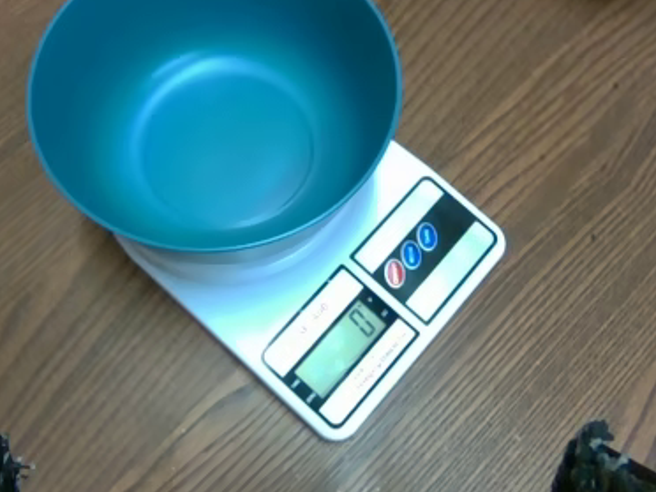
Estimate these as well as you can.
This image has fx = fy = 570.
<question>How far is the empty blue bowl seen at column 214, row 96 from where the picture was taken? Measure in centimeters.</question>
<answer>32 cm</answer>
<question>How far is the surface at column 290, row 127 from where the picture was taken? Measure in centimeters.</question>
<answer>32 cm</answer>
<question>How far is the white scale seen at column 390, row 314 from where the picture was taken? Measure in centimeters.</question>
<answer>31 cm</answer>
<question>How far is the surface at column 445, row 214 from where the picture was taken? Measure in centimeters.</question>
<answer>33 cm</answer>
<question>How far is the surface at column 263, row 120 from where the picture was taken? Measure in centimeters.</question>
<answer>32 cm</answer>
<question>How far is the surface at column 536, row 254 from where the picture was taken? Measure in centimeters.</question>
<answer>34 cm</answer>
